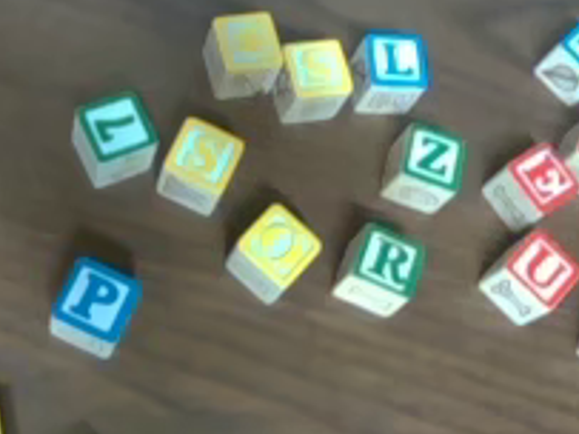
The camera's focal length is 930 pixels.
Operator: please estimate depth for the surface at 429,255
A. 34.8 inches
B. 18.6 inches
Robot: B
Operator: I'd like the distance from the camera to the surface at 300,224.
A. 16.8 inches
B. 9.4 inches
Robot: A
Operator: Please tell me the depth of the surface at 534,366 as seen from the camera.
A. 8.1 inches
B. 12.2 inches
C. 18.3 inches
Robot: C
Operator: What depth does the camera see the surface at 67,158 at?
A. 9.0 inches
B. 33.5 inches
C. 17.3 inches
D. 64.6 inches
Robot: C
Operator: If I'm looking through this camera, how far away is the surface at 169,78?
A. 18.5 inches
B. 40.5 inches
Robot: A
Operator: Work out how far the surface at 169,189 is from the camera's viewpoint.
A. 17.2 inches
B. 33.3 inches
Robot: A
